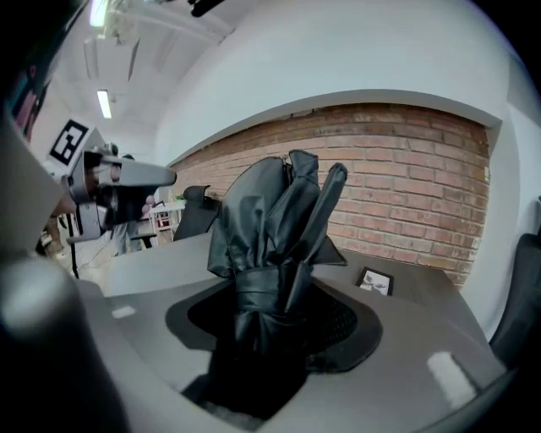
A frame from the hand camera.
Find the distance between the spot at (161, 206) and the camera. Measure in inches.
54.7 inches.
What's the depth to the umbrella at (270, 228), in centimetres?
8.6 centimetres.
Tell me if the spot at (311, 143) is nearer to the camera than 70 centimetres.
Yes.
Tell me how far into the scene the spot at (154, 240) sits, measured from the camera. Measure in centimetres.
142.0 centimetres.
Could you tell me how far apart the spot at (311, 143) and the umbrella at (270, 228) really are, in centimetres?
62.4 centimetres.
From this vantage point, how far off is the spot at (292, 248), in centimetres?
8.7 centimetres.
